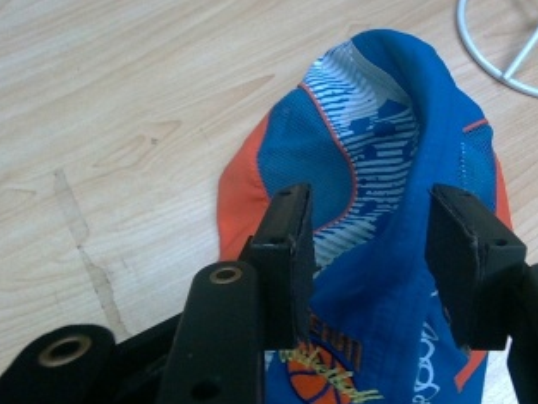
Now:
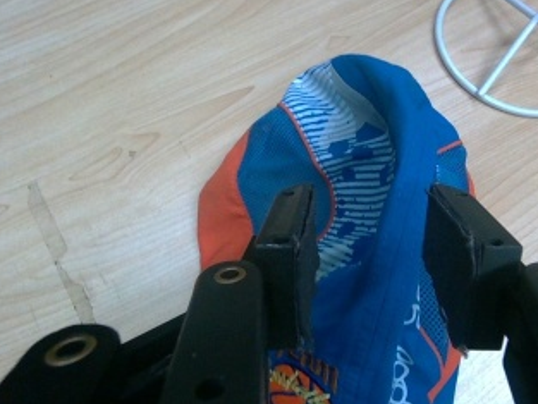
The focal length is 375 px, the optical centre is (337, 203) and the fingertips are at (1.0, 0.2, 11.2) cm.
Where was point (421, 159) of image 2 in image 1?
[446, 135]
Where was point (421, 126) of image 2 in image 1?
[447, 101]
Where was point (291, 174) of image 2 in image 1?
[311, 153]
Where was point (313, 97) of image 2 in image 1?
[334, 77]
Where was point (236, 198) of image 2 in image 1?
[255, 180]
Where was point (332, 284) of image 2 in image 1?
[353, 260]
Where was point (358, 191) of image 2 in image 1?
[380, 170]
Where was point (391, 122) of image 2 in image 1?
[414, 95]
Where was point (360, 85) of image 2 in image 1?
[381, 59]
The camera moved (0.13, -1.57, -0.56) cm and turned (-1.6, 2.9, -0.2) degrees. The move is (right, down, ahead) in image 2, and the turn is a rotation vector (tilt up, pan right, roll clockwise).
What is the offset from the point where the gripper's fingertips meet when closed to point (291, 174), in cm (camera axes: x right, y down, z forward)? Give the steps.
In image 1: (311, 153)
Lens distortion: small
Corrected for the turn = (311, 153) rotated by (1.6, -2.9, 0.2) degrees = (292, 142)
Shift in y = 142 − 174 = -32 px
Pixels from centre = 142 − 203 = -61 px
Depth = (focal length × move down − pixels from centre × move ahead) ÷ shift = (375 × (-1.57) − (-61) × (-0.56)) ÷ (-32) = (-588.75 − 34.16) ÷ (-32) = -622.91 ÷ (-32) = 19.5 cm
Right of the camera = (x − centre x) × depth ÷ focal length = (291 − 337) × 19.5 ÷ 375 = -2.4 cm
Down from the camera = (y − centre y) × depth ÷ focal length = (174 − 203) × 19.5 ÷ 375 = -1.5 cm
Offset = (right, down, depth) − fingertips = (-2.4, -1.5, 19.5) − (1.0, 0.2, 11.2) = (-3.4, -1.7, 8.3) cm
Would the fingertips close on that exact spot? no
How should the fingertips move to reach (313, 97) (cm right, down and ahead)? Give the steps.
In image 1: (334, 77)
Lens distortion: small
Corrected for the turn = (334, 77) rotated by (1.6, -2.9, 0.2) degrees = (315, 65)
Shift in y = 65 − 97 = -32 px
Pixels from centre = 65 − 203 = -138 px
Depth = (focal length × move down − pixels from centre × move ahead) ÷ shift = (375 × (-1.57) − (-138) × (-0.56)) ÷ (-32) = (-588.75 − 77.28) ÷ (-32) = -666.03 ÷ (-32) = 20.8 cm
Right of the camera = (x − centre x) × depth ÷ focal length = (313 − 337) × 20.8 ÷ 375 = -1.3 cm
Down from the camera = (y − centre y) × depth ÷ focal length = (97 − 203) × 20.8 ÷ 375 = -5.9 cm
Offset = (right, down, depth) − fingertips = (-1.3, -5.9, 20.8) − (1.0, 0.2, 11.2) = (-2.3, -6.1, 9.6) cm
Would the fingertips close on that exact spot? no
